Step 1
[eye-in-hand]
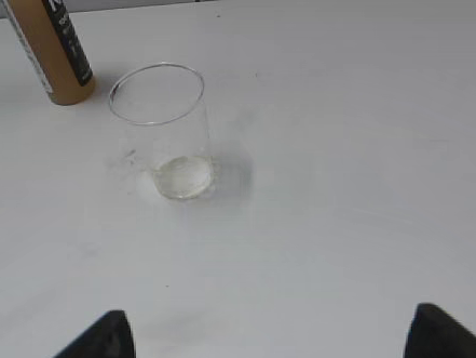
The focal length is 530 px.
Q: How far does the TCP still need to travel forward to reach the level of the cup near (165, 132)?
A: 285 mm.
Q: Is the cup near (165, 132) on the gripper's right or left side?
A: Left.
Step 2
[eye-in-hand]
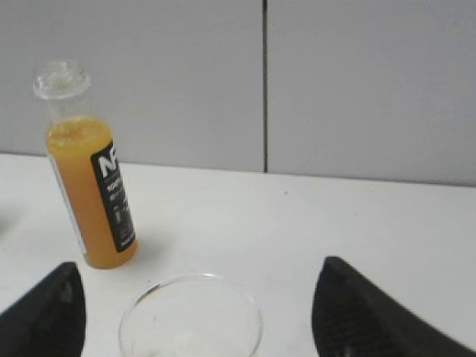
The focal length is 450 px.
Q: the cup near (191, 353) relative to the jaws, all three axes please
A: Left 4 mm, down 152 mm, forward 144 mm.
